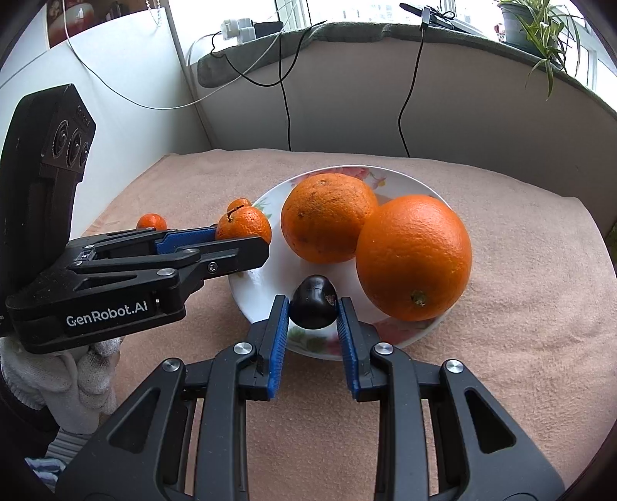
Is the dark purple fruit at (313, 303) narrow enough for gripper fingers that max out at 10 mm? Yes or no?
no

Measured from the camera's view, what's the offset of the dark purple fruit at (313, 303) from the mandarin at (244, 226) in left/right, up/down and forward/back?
right: 41 mm, down: 38 mm, back: 30 mm

